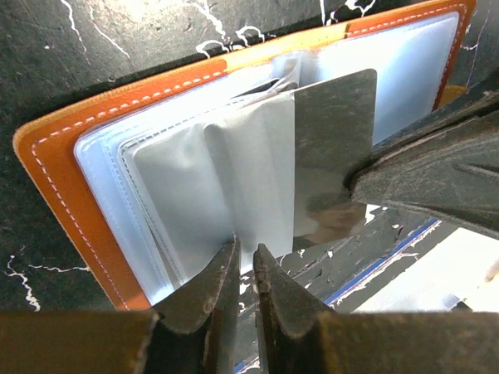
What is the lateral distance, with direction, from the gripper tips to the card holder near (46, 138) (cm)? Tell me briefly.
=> Should be 4.7 cm left.
